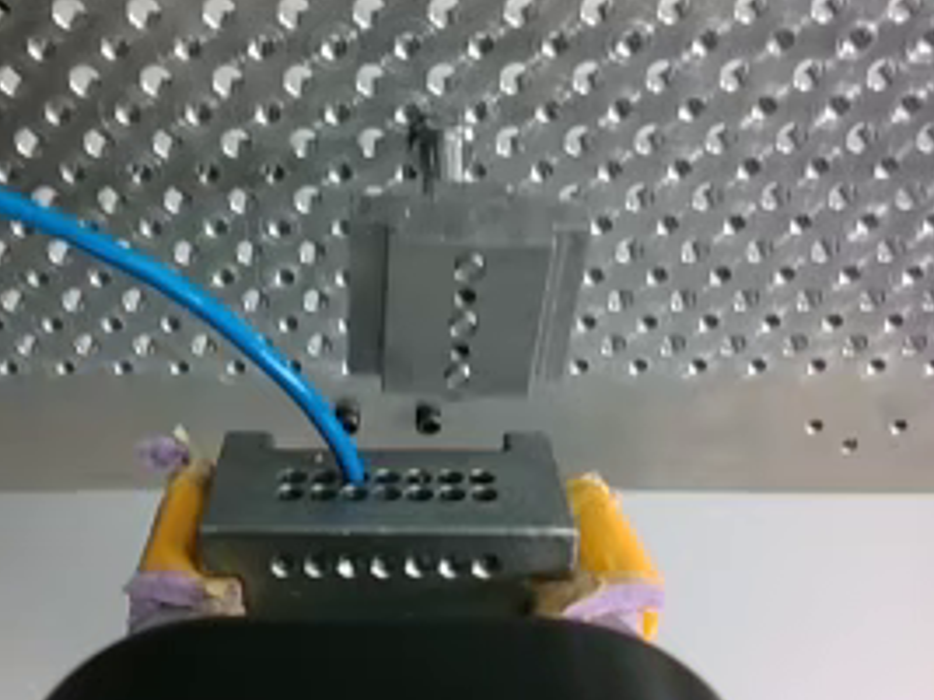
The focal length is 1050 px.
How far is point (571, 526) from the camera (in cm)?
12.6
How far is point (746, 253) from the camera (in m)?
0.331
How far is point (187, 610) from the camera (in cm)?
12.7
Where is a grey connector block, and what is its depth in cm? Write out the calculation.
Pixel: (467, 253)
Endpoints: (351, 288), (575, 288)
Size in pixels = 575 - 351 = 224 px
Actual size ~ 4.3 cm
Distance = focal length * actual size / size in pixels = 1050 * 4.3 / 224 = 20.2 cm
